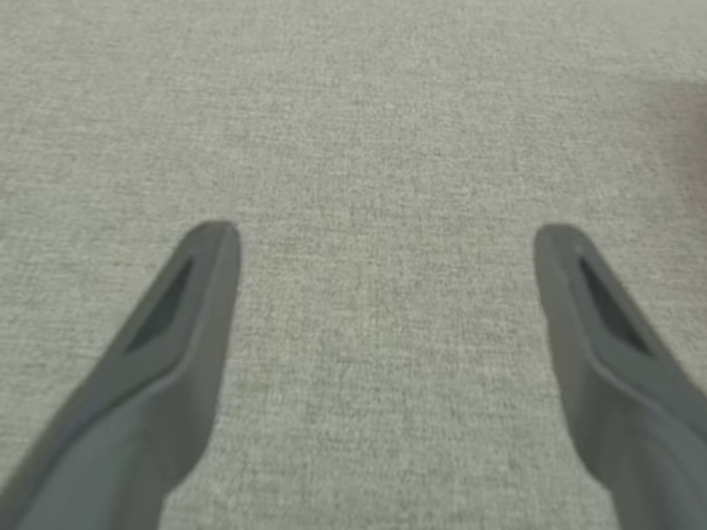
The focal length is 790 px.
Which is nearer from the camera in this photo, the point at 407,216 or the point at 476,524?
the point at 476,524

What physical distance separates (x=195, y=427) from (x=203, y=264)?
20 millimetres

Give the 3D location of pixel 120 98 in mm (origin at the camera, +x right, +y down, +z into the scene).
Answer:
(-78, -56, 264)

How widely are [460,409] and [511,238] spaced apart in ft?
0.196

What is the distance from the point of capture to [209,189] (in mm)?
232

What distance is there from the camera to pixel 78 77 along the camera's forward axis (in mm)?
273

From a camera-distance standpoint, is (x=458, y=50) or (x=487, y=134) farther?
(x=458, y=50)

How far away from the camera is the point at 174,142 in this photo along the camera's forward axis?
247 millimetres

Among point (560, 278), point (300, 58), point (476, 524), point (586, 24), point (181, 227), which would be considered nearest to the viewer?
point (560, 278)

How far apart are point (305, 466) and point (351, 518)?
0.015m

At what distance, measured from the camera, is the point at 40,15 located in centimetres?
30.9

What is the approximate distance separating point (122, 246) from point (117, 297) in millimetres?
18

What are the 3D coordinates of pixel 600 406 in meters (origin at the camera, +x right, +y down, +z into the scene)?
(0.026, 0.015, 0.082)

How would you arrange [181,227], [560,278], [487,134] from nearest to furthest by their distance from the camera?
[560,278]
[181,227]
[487,134]

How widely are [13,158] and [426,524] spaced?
0.532ft

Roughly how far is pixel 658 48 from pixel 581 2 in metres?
0.050

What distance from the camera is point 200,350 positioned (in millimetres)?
85

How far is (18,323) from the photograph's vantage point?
0.196 meters

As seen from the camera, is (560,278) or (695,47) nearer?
(560,278)

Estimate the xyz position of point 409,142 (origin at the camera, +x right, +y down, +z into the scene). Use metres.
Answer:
(0.018, -0.040, 0.251)

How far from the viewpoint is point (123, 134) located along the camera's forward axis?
24.9cm

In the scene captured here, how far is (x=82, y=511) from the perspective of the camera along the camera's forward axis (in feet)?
0.226

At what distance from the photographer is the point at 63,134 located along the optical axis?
248mm
